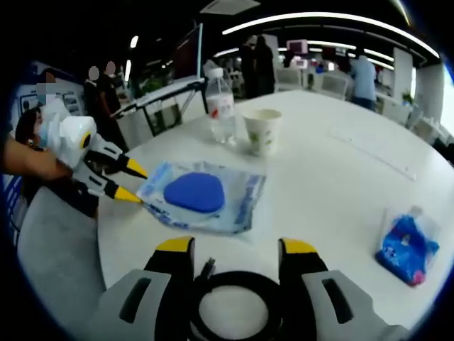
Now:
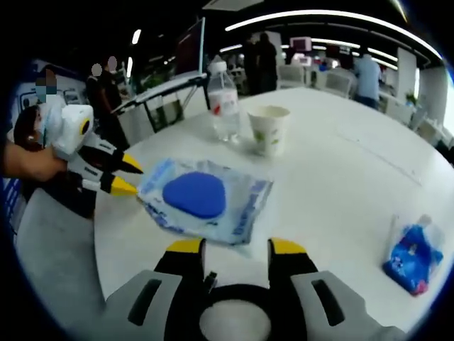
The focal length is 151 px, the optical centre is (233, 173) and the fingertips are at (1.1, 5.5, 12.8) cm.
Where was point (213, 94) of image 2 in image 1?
[210, 99]
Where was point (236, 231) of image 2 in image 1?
[237, 220]
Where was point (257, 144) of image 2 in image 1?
[252, 145]
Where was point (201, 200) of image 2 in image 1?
[201, 197]
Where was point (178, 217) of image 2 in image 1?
[181, 214]
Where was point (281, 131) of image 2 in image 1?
[273, 132]
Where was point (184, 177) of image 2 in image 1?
[183, 178]
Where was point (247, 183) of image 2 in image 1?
[243, 179]
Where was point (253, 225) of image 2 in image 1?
[252, 213]
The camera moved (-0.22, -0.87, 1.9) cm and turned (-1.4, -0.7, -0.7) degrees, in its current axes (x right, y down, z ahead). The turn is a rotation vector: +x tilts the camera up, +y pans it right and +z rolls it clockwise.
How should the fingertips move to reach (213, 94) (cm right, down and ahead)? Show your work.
In image 1: (210, 99)
Lens distortion: small
Without the rotation = (210, 99) rotated by (1.4, 0.7, 0.7) degrees = (213, 94)
Shift in x = 213 − 213 = 0 px, too small to triangulate
Depth ≈ 27.4 cm
Right of the camera ≈ -4.0 cm
Down from the camera ≈ -15.8 cm
Offset = (right, down, depth) − fingertips = (-4.0, -15.8, 27.4) − (1.1, 5.5, 12.8) = (-5.1, -21.3, 14.6) cm
Between the fingers? no
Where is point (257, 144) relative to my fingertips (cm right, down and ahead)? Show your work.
In image 1: (252, 145)
Lens distortion: small
Without the rotation = (252, 145) rotated by (1.4, 0.7, 0.7) degrees = (254, 141)
Shift in x = 254 − 257 = -3 px, too small to triangulate
Depth ≈ 26.5 cm
Right of the camera ≈ 4.4 cm
Down from the camera ≈ -5.1 cm
Offset = (right, down, depth) − fingertips = (4.4, -5.1, 26.5) − (1.1, 5.5, 12.8) = (3.3, -10.6, 13.7) cm
Between the fingers? no
